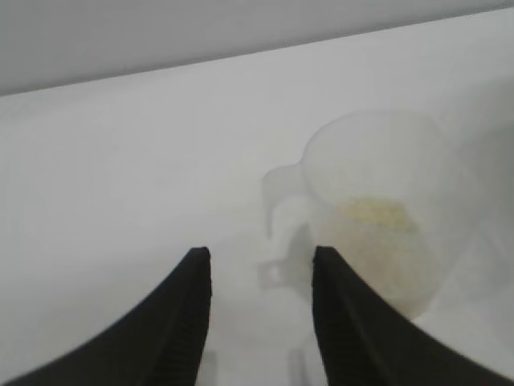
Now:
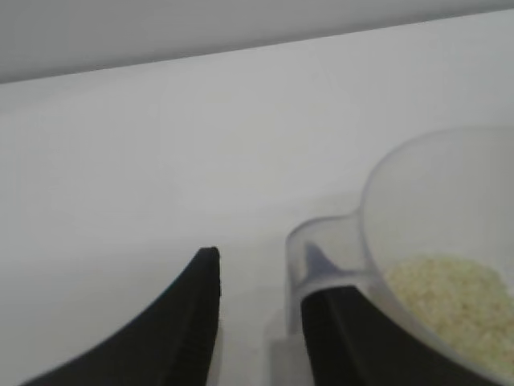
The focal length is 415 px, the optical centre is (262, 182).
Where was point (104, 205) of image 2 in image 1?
[128, 173]
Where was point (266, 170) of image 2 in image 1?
[254, 142]
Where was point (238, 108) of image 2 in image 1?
[229, 95]
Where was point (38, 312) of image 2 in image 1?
[89, 248]
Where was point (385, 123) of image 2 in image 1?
[348, 102]
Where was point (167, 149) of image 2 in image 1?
[173, 129]
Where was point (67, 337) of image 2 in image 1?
[114, 263]
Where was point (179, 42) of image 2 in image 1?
[176, 40]
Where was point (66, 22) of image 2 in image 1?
[81, 26]
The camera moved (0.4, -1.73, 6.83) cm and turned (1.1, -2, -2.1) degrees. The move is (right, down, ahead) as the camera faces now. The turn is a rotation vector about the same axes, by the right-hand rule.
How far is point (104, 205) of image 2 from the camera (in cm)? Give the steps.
Same point in image 1: (128, 173)
Lens distortion: small
Without the rotation = (128, 173) rotated by (-1.1, 2, 2.1) degrees = (144, 176)
Disparity in x = 144 - 104 = 40 px
Pixels from centre = 144 - 262 = -118 px
Depth = (focal length × move right - pixels from centre × move ahead) / disparity = (415 × 0.4 - (-118) × 6.83) / 40 = (166 - (-805.94)) / 40 = 971.94 / 40 = 24.3 cm
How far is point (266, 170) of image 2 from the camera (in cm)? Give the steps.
Same point in image 1: (254, 142)
Lens distortion: small
Without the rotation = (254, 142) rotated by (-1.1, 2, 2.1) degrees = (270, 150)
Disparity in y = 150 - 170 = -20 px
Pixels from centre = 150 - 182 = -32 px
Depth = (focal length × move down - pixels from centre × move ahead) / disparity = (415 × (-1.73) - (-32) × 6.83) / (-20) = (-717.95 - (-218.56)) / (-20) = -499.39 / (-20) = 25.0 cm
